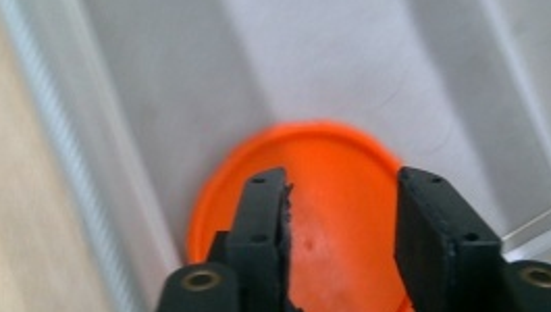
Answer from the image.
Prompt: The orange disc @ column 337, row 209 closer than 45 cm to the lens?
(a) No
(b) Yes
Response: b

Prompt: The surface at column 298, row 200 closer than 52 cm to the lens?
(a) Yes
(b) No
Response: a

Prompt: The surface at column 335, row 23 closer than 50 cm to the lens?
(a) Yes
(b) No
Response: a

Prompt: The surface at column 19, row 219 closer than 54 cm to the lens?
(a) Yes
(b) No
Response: a

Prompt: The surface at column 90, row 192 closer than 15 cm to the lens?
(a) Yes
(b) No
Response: b

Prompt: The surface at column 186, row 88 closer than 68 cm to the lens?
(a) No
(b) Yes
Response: b

